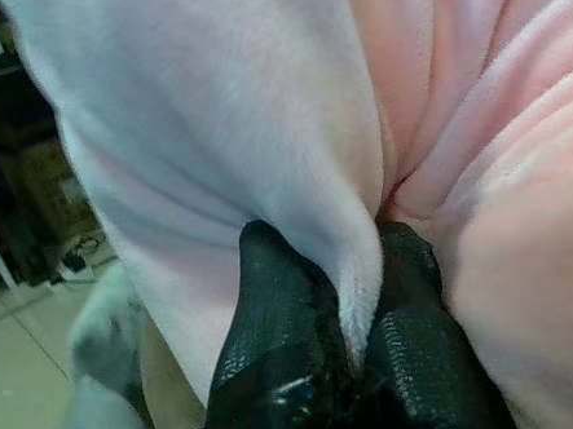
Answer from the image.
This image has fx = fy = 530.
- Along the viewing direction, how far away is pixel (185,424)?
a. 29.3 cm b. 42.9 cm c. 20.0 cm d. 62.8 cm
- b.
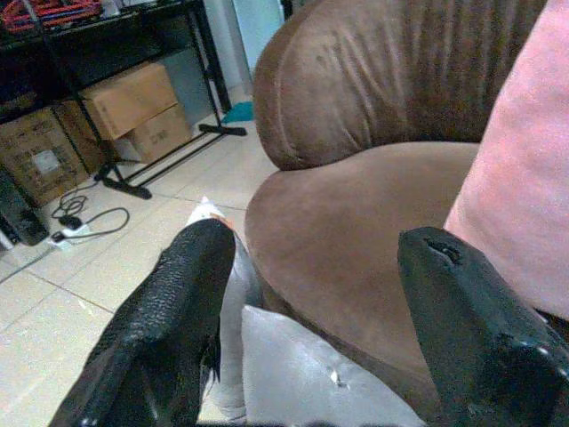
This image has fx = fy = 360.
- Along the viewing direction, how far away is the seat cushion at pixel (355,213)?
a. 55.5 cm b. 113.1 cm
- a.
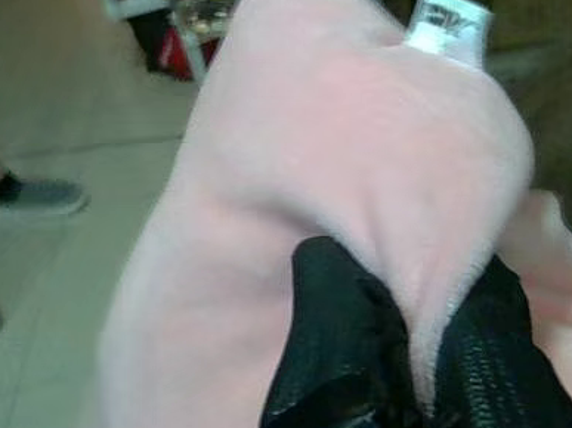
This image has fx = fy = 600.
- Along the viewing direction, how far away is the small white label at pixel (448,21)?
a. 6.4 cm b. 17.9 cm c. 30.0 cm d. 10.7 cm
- d.
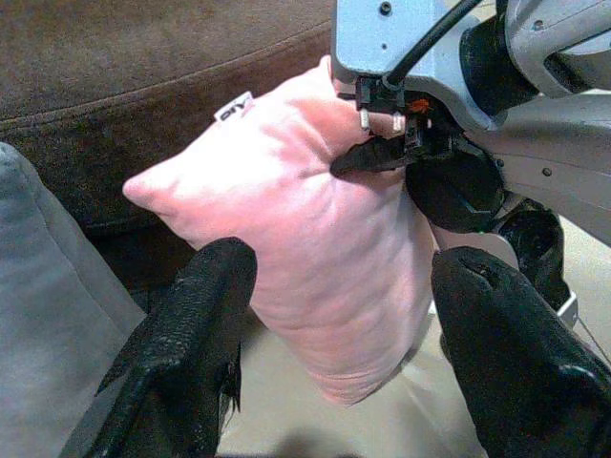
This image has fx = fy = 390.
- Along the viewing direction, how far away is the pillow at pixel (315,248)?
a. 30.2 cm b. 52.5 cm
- a.
